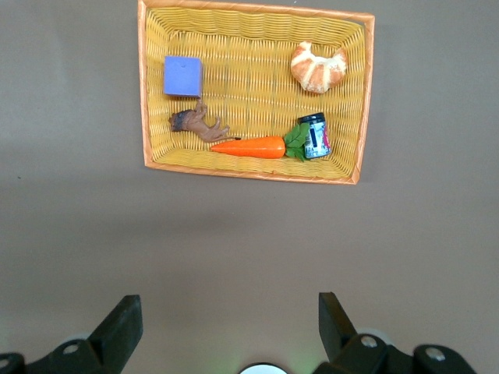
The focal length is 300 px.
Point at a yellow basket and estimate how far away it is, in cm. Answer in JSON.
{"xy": [245, 43], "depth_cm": 56.0}
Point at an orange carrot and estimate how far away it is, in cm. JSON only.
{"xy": [269, 147], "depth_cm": 56.7}
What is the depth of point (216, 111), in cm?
58.7
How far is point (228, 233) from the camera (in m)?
0.636
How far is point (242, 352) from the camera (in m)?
0.692
